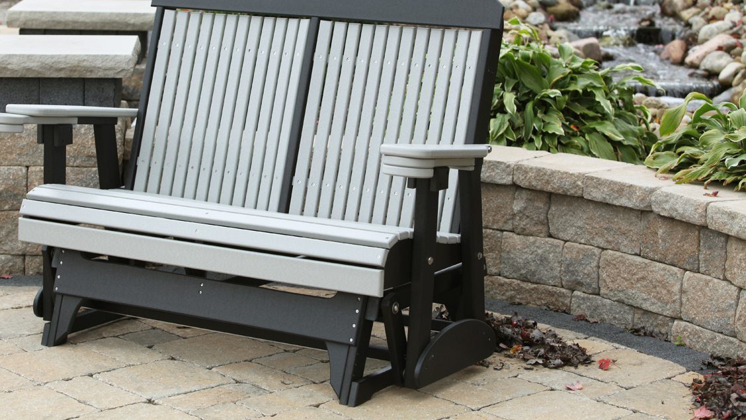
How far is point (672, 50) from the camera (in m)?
9.055
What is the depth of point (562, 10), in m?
10.055
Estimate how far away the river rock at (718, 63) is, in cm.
842.2
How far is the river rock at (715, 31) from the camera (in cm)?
914.1
